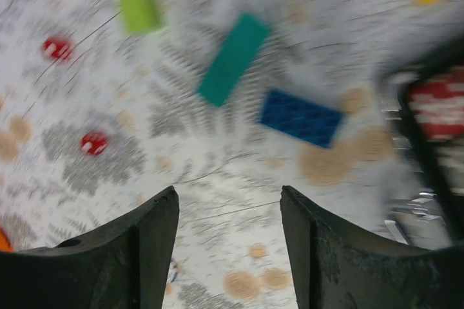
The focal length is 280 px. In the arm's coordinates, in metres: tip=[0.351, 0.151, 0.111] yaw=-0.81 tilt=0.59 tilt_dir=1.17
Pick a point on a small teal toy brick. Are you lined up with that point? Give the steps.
Small teal toy brick: pixel (249, 32)
Spot straight below the gripper: (262, 139)
Gap right in the picture: about -0.010 m
Gap up in the picture: about 0.087 m
Picture right, in the arm's axes = (cos(yaw), sin(yaw)) = (cos(-0.81), sin(-0.81)) = (0.689, -0.724)
Picture up, in the arm's axes = (-sin(yaw), cos(yaw)) = (0.724, 0.689)
Move = gap right * picture right + gap up * picture up = -0.010 * (0.689, -0.724) + 0.087 * (0.724, 0.689) = (0.056, 0.067) m
Target = tip + move = (0.351, 0.151) + (0.056, 0.067) = (0.407, 0.218) m
Distance to move = sqrt(0.056^2 + 0.067^2) = 0.087 m
Lined up (within 0.02 m)? 0.087 >= 0.02, so no
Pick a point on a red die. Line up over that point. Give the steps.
Red die: pixel (94, 141)
Spot straight below the gripper: (262, 139)
Gap right in the picture: about -0.162 m
Gap up in the picture: about -0.006 m
Picture right, in the arm's axes = (cos(yaw), sin(yaw)) = (cos(-0.81), sin(-0.81)) = (0.689, -0.724)
Picture up, in the arm's axes = (-sin(yaw), cos(yaw)) = (0.724, 0.689)
Move = gap right * picture right + gap up * picture up = -0.162 * (0.689, -0.724) + (-0.006) * (0.724, 0.689) = (-0.116, 0.113) m
Target = tip + move = (0.351, 0.151) + (-0.116, 0.113) = (0.235, 0.264) m
Distance to move = sqrt((-0.116)^2 + 0.113^2) = 0.162 m
Lined up to begin with (within 0.02 m)? 0.162 >= 0.02, so no
